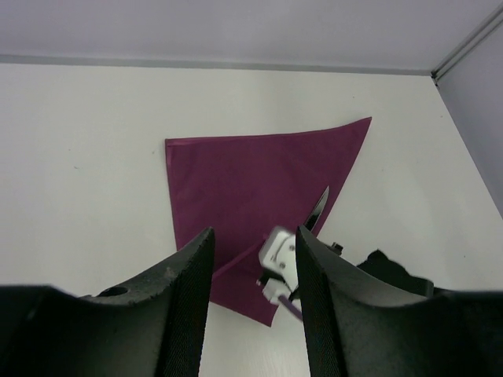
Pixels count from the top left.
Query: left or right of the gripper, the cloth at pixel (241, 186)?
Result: left
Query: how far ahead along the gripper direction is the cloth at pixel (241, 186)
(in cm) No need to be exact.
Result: 30 cm
